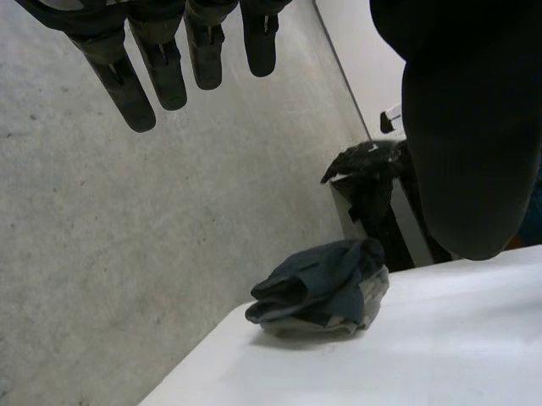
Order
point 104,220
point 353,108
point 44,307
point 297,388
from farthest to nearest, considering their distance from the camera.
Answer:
point 353,108 → point 104,220 → point 44,307 → point 297,388

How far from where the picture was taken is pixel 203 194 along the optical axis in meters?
0.968

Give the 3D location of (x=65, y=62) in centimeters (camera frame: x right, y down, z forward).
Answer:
(-46.3, -32.4, 74.0)

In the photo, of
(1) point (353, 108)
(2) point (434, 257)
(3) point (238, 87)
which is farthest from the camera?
(1) point (353, 108)

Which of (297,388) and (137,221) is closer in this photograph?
(297,388)

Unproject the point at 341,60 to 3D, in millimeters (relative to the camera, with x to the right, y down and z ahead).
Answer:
(524, -1092, 2481)

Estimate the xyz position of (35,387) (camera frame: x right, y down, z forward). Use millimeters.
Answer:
(-377, 292, 528)

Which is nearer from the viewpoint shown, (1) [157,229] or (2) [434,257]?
(1) [157,229]

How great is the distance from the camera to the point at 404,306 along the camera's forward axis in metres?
0.560

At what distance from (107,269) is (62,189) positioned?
0.183 meters

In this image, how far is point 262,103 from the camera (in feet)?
4.628

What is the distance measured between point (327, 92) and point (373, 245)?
1725 millimetres

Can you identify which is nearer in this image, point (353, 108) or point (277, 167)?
point (277, 167)

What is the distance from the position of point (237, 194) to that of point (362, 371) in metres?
0.735

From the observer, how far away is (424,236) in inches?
62.95

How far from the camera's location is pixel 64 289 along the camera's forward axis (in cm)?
60.1

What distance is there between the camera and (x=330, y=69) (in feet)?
7.774

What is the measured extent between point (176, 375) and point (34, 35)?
2.558ft

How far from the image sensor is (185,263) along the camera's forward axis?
0.839 meters

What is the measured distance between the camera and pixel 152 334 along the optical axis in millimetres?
710

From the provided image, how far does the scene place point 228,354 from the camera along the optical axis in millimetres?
668

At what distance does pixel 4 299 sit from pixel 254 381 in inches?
16.65

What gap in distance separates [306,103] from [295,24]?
61.1cm
